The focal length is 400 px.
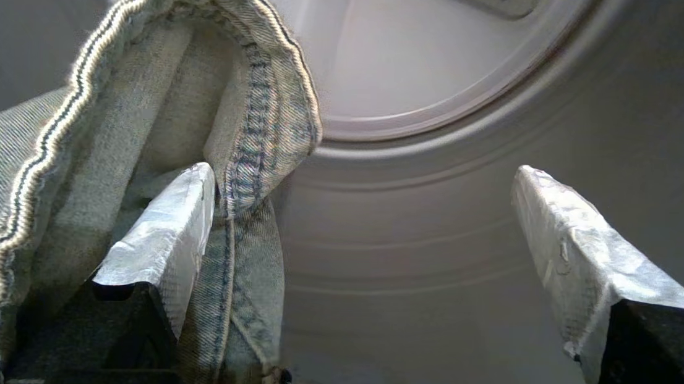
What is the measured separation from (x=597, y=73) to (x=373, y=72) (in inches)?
10.42

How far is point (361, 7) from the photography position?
0.510 meters

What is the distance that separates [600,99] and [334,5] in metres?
0.336

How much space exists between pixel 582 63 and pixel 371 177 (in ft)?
0.954

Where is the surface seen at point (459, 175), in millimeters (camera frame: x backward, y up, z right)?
(-556, 23, 160)

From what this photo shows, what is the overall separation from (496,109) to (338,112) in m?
0.211

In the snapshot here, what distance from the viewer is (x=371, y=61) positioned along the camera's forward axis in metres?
0.541

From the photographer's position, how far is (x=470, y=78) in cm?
54.1

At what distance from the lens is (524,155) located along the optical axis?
1.714ft

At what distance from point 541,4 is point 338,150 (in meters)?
0.305

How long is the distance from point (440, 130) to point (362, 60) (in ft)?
0.467

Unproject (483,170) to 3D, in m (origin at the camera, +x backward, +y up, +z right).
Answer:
(-0.543, 0.028, 0.187)

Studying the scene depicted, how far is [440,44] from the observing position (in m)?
0.522

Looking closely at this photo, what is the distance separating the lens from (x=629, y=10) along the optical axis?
1.465 ft

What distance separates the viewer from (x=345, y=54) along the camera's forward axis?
54.0cm

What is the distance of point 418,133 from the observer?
0.573 m

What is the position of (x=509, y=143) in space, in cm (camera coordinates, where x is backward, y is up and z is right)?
(-53.8, 6.4, 21.9)

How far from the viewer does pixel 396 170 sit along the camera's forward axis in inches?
22.74
